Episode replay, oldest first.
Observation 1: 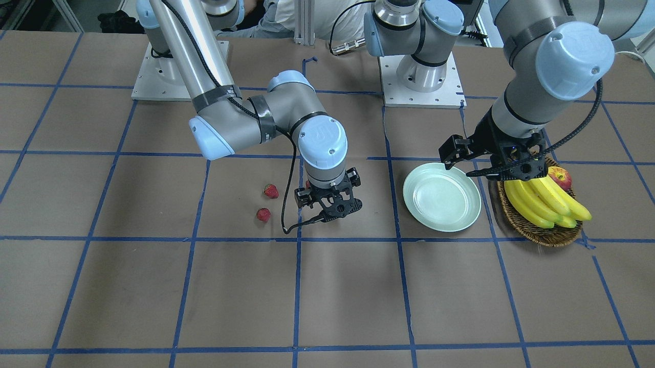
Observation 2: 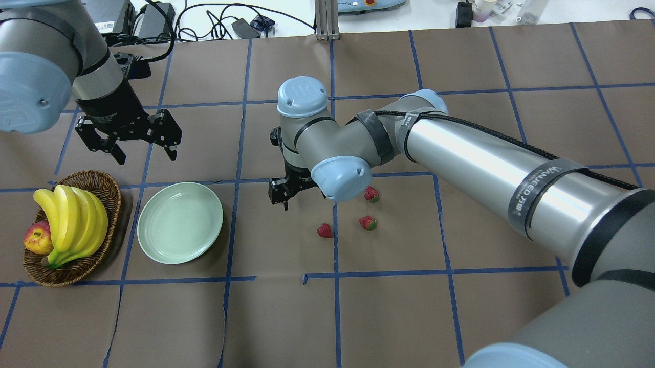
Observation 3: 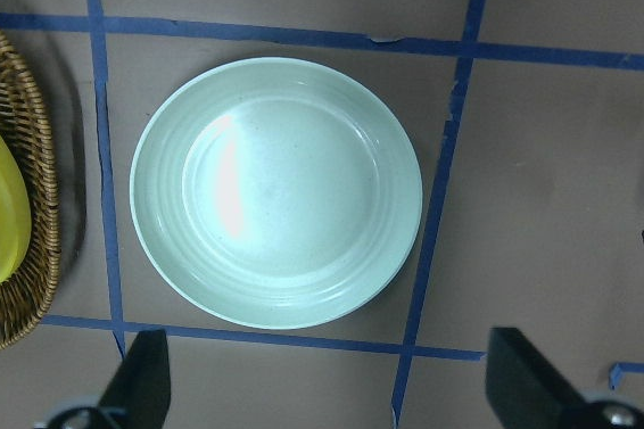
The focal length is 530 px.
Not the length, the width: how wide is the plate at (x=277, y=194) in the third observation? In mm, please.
196 millimetres

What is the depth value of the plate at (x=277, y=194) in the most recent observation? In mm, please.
376 millimetres

